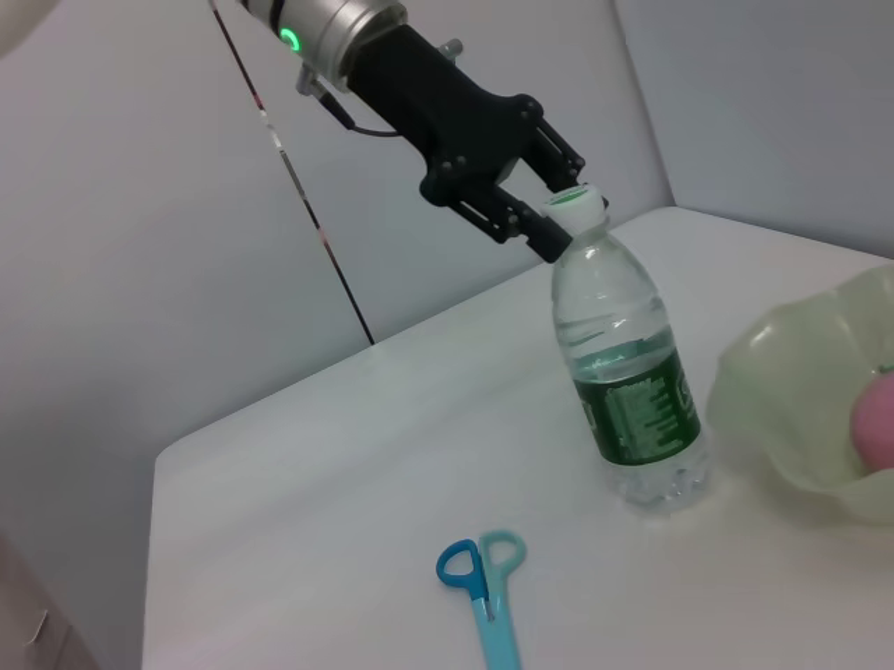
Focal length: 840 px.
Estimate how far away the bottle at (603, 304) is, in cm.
45.4
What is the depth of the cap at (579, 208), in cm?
41.2
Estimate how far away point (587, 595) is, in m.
0.438
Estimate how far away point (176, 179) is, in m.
0.771
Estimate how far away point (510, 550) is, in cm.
49.0
